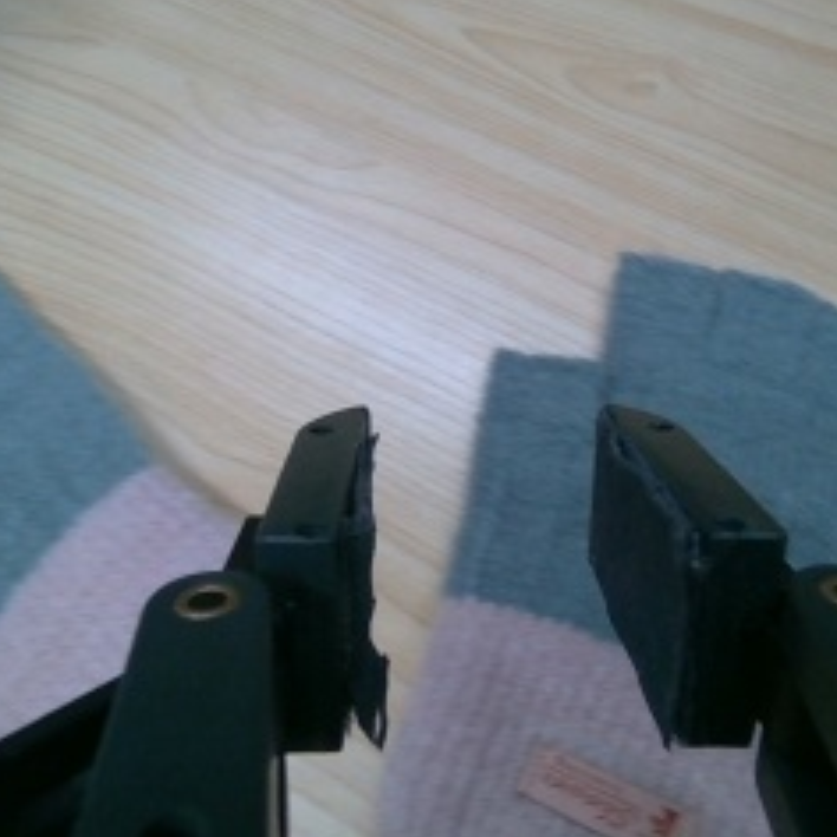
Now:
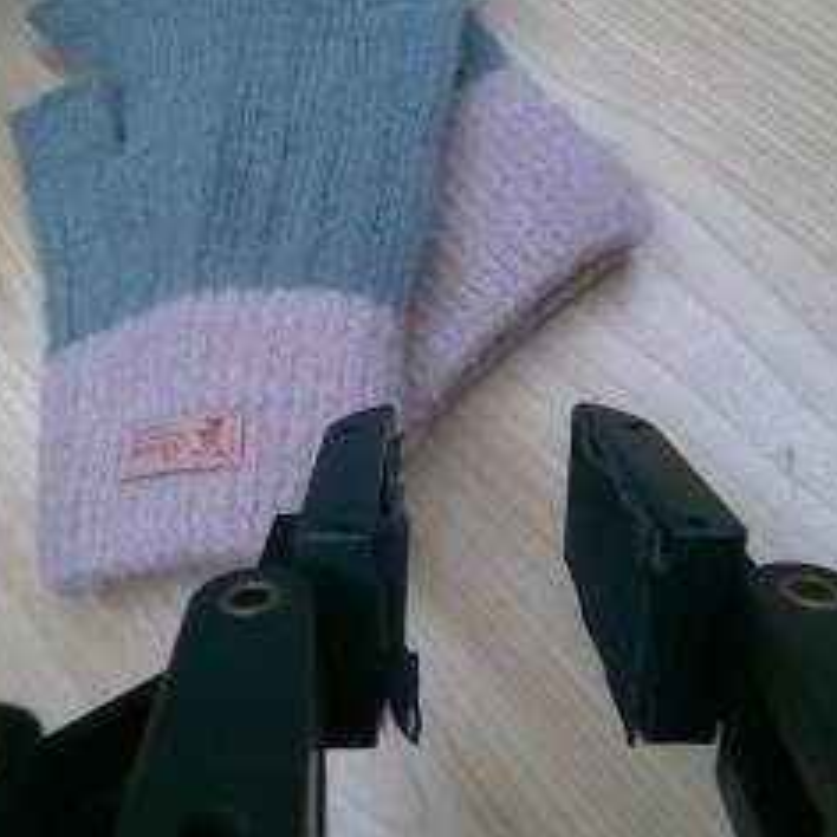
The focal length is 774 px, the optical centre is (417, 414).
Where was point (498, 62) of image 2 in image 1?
[135, 461]
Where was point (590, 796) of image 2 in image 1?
out of view
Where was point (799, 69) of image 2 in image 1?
[415, 397]
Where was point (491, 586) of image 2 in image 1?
out of view
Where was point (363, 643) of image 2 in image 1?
on the gripper
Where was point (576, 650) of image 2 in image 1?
out of view
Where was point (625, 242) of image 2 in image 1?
hidden
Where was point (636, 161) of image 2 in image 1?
hidden
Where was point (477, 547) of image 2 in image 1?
out of view
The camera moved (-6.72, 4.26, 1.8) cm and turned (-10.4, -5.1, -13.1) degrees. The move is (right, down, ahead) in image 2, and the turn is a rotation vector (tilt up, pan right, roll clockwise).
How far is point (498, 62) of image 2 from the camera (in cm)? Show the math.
Same point in image 1: (135, 461)
Lens distortion: small
Without the rotation = (135, 461) rotated by (10.4, 5.1, 13.1) degrees = (220, 265)
Shift in x = 220 − 498 = -278 px
Pixels from centre = 220 − 417 = -197 px
Depth = (focal length × move right − pixels from centre × move ahead) ÷ shift = (774 × (-6.72) − (-197) × 1.8) ÷ (-278) = (-5201.28 − (-354.6)) ÷ (-278) = -4846.68 ÷ (-278) = 17.4 cm
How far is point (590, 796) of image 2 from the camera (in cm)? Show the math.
Same point in image 1: out of view, so can't triangulate
Estimated depth ≈ 14.3 cm
